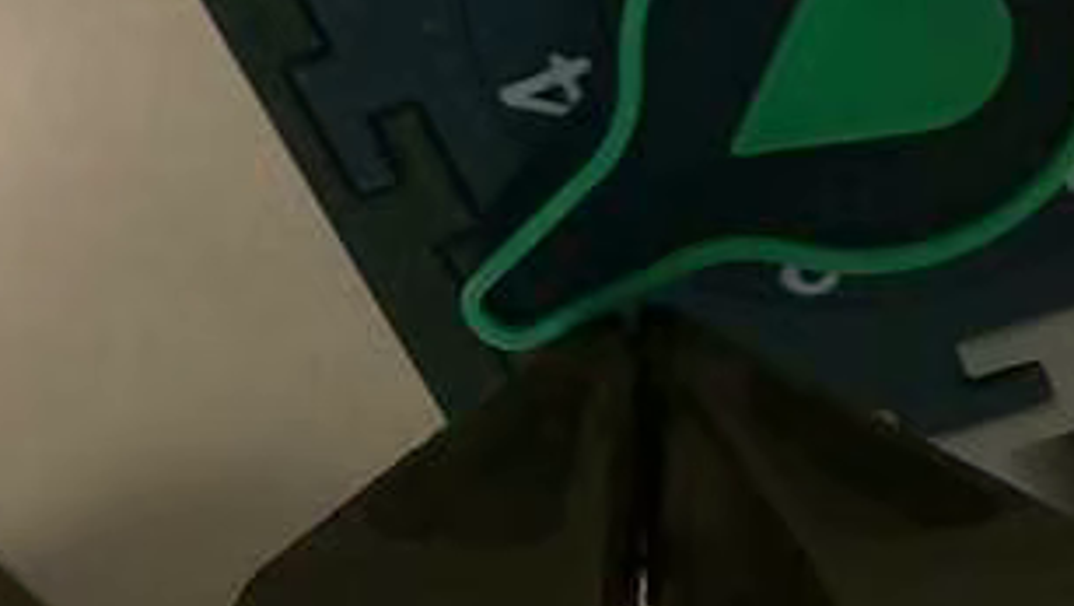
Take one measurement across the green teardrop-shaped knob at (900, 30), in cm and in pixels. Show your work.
Actual size ≈ 1.9 cm
Edge pixels: (775, 48), (1010, 16)
Size in the image = √((1010 - 775)² + (48 - 16)²) = 237 px
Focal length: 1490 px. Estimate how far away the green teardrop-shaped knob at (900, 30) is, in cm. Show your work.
Depth = focal length × actual size / size in the image = 1490 × 1.9 / 237 = 11.9 cm
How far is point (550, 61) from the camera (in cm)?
14.9
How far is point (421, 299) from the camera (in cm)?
16.3
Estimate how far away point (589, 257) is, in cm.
14.5
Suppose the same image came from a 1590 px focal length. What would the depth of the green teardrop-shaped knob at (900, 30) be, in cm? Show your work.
Depth = focal length × actual size / size in the image = 1590 × 1.9 / 237 = 12.7 cm
